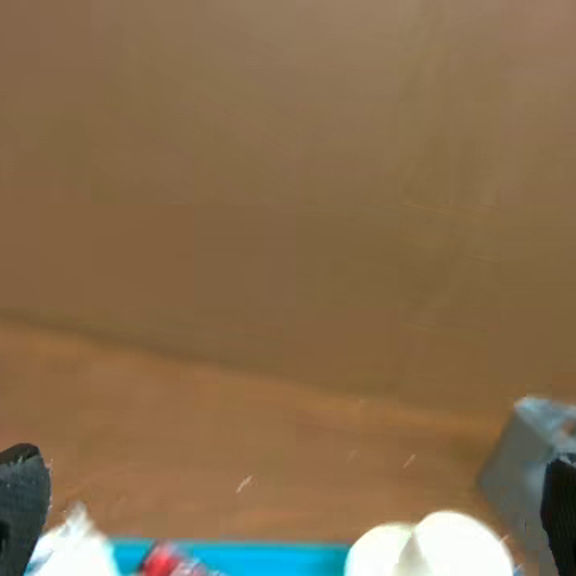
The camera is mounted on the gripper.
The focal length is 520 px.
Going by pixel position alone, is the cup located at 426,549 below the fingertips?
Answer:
yes
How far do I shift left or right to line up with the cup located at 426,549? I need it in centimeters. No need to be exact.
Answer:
8 centimeters to the right
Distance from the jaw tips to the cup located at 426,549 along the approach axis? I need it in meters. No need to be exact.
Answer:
~0.14 meters
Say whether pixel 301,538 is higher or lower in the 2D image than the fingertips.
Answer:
lower
